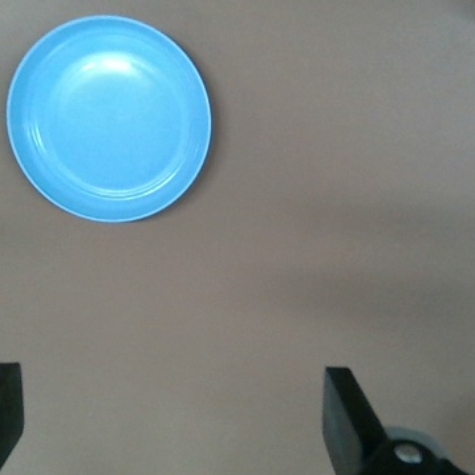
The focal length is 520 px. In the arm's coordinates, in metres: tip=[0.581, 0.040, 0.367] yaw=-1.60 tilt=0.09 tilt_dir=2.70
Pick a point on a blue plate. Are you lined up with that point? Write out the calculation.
Blue plate: at (109, 118)
Where the gripper would land: (209, 180)
Offset right in the image: about -0.099 m
Offset up in the image: about 0.064 m
Image right, in the arm's axes = (cos(yaw), sin(yaw)) = (cos(-1.60), sin(-1.60)) = (-0.029, -1.000)
Image up, in the arm's axes = (-sin(yaw), cos(yaw)) = (1.000, -0.029)
Move = offset right * image right + offset up * image up = -0.099 * (-0.029, -1.000) + 0.064 * (1.000, -0.029) = (0.067, 0.097) m
New position = tip + move = (0.581, 0.040) + (0.067, 0.097) = (0.648, 0.137) m
Length of the move = sqrt(0.067^2 + 0.097^2) = 0.118 m
Lined up (within 0.02 m)? 0.118 >= 0.02, so no
